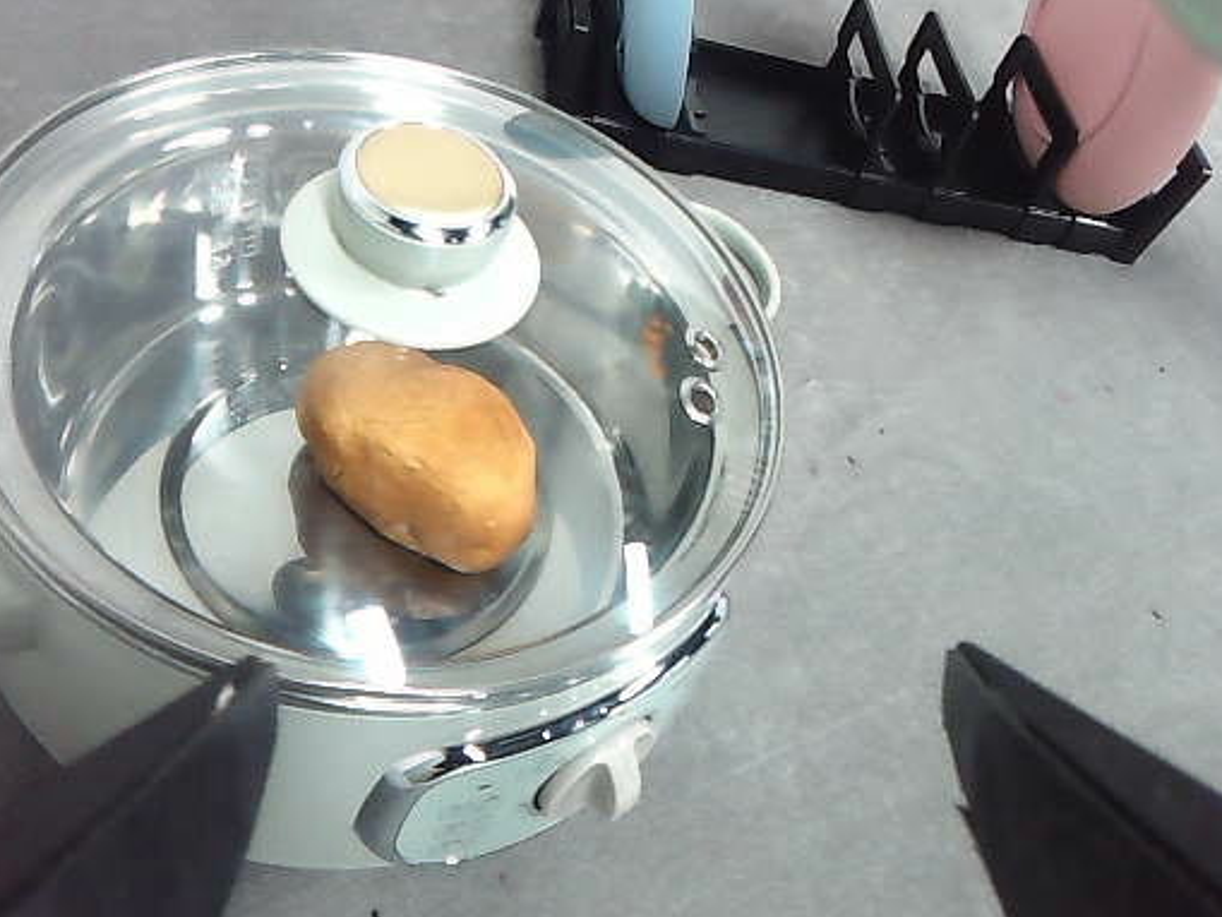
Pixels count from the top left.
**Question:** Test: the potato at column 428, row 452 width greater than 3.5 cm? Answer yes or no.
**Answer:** Yes.

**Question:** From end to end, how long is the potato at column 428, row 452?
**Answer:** 9 cm.

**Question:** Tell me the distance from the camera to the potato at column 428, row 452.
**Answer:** 34 cm.

